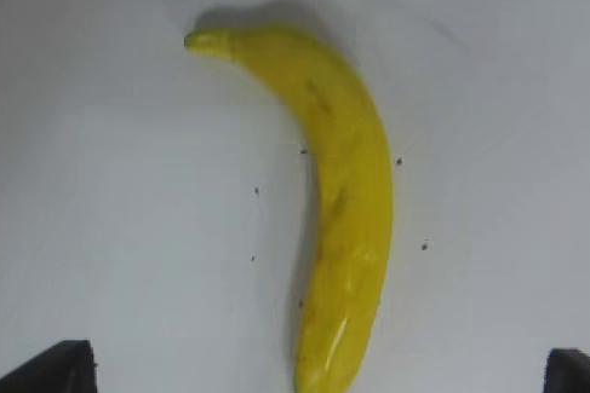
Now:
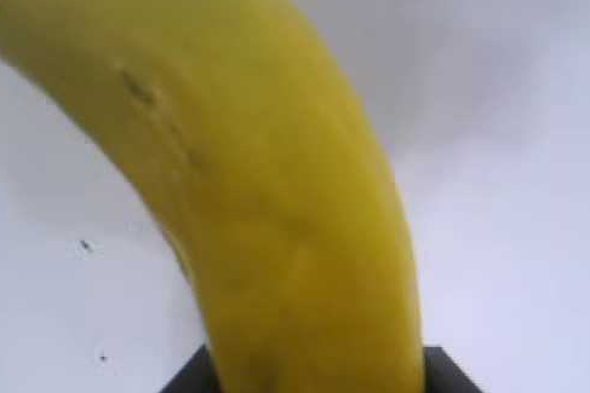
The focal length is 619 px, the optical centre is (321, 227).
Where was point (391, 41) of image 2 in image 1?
[415, 88]
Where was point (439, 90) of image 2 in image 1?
[438, 114]
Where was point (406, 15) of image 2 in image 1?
[423, 76]
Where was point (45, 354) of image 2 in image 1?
[219, 243]
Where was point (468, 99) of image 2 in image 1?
[453, 120]
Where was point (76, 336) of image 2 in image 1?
[237, 234]
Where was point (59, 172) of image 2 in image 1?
[245, 141]
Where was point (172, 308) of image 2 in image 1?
[290, 222]
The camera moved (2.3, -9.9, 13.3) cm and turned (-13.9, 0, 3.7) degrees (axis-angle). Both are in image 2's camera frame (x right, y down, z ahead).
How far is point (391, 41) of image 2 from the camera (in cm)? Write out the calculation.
Match in image 1: (415, 88)
Lens distortion: small
Corrected for the turn = (415, 88) rotated by (13.9, 0, -3.7) degrees = (408, -89)
Parallax in y = -89 − 41 = -130 px
Pixels from centre = -89 − 227 = -316 px
Depth = (focal length × move down − pixels from centre × move ahead) / parallax = (619 × (-9.9) − (-316) × 13.3) / (-130) = (-6128.1 − (-4202.8)) / (-130) = -1925.3 / (-130) = 14.8 cm
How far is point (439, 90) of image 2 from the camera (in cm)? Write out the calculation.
Match in image 1: (438, 114)
Lens distortion: small
Corrected for the turn = (438, 114) rotated by (13.9, 0, -3.7) degrees = (434, -60)
Parallax in y = -60 − 90 = -150 px
Pixels from centre = -60 − 227 = -287 px
Depth = (focal length × move down − pixels from centre × move ahead) / parallax = (619 × (-9.9) − (-287) × 13.3) / (-150) = (-6128.1 − (-3817.1)) / (-150) = -2311 / (-150) = 15.4 cm
